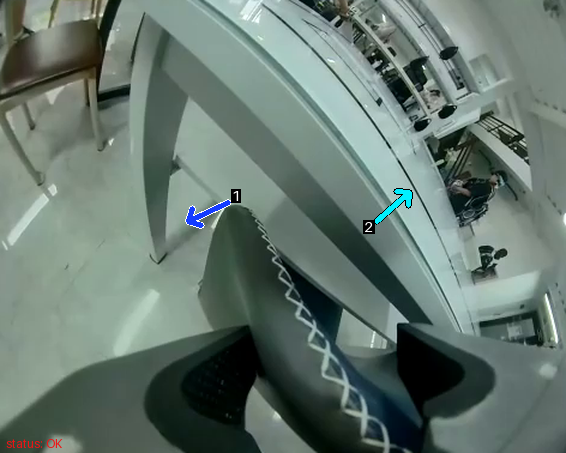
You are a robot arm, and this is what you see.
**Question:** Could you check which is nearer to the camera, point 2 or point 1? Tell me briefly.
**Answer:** Point 2, by the look of it.

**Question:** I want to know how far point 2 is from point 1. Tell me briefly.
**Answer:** Around 0.824 m.

